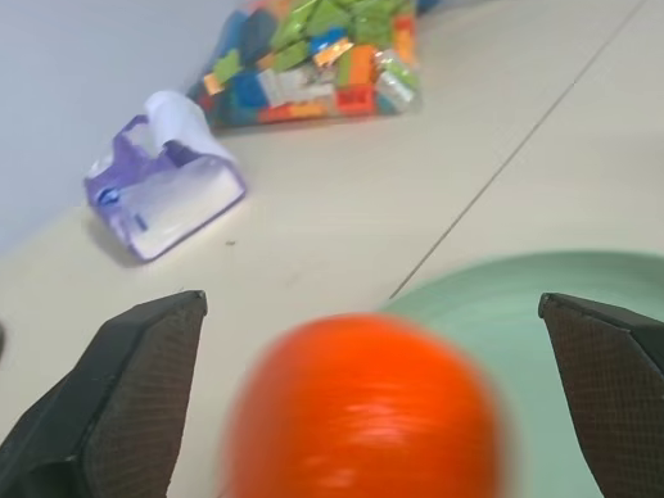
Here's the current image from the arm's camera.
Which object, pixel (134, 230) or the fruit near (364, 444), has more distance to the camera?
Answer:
Pixel (134, 230) is further away.
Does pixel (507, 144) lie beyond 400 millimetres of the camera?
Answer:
no
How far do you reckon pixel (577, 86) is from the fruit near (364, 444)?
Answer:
Around 349 millimetres.
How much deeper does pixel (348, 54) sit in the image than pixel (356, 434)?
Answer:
Approximately 312 millimetres.
